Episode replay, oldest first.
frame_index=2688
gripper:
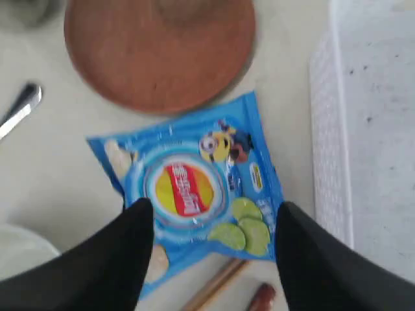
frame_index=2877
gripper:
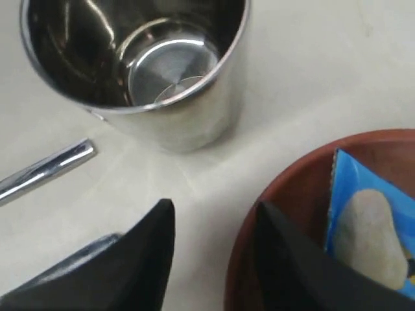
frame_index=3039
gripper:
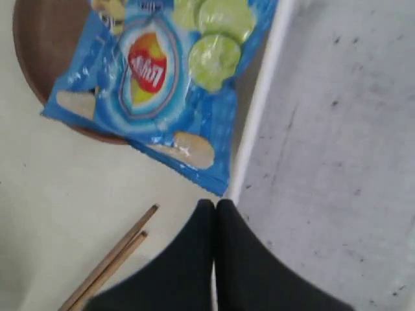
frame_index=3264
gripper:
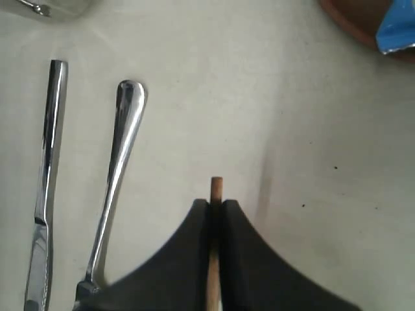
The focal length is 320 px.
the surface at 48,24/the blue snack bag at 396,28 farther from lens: The surface at 48,24
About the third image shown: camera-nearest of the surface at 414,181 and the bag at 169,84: The bag at 169,84
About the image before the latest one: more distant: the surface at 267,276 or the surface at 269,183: The surface at 269,183
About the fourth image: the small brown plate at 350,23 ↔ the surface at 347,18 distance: 0.1 inches
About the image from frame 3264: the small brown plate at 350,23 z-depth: 5.7 inches
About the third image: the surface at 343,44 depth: 8.1 inches
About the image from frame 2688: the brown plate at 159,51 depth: 10.6 inches
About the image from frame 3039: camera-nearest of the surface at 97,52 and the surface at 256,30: The surface at 256,30
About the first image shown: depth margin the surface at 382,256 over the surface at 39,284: 7.3 inches
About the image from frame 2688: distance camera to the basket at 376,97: 10.0 inches
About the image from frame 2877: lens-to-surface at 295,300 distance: 2.8 inches
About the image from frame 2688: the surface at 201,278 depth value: 10.1 inches
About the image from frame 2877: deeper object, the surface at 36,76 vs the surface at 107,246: The surface at 36,76
